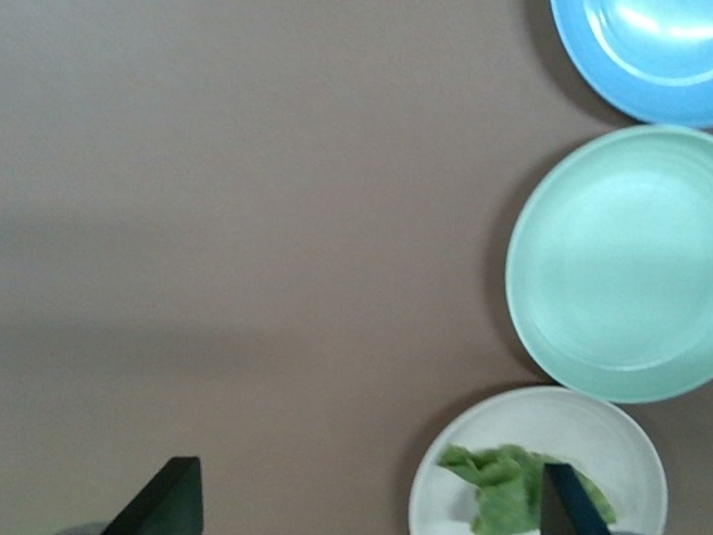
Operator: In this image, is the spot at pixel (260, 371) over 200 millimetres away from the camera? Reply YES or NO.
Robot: YES
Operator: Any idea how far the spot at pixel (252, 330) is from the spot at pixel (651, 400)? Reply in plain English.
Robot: 296 millimetres or so.
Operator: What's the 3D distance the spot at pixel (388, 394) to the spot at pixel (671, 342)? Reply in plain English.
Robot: It's about 216 millimetres.
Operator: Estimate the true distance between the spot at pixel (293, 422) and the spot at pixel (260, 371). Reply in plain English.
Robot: Roughly 47 millimetres in a straight line.
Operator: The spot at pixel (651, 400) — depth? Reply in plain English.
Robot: Its depth is about 404 millimetres.
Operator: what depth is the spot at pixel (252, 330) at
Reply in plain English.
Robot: The spot at pixel (252, 330) sits about 429 millimetres away.
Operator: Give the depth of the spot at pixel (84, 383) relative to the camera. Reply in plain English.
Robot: Its depth is about 443 millimetres.
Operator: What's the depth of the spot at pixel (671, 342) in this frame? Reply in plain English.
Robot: Roughly 411 millimetres.
